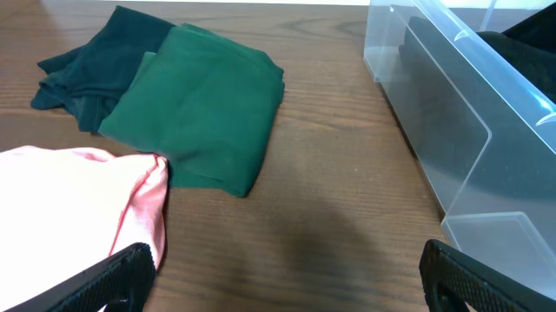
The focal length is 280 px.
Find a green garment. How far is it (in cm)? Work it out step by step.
Pixel: (194, 113)
Endpoints: (131, 86), (267, 138)
Size in the image = sqrt((267 - 131)**2 + (138 - 86)**2) = 146 px
Actual size ~ 12.4 cm
Distance = focal length * actual size / size in the image = 280 * 12.4 / 146 = 23.8 cm
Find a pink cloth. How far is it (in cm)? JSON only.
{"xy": [82, 195], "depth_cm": 20.1}
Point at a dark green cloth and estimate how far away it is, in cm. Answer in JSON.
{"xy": [91, 73], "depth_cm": 32.7}
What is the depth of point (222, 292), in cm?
20.3
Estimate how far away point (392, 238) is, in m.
0.228
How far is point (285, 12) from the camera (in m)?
0.516
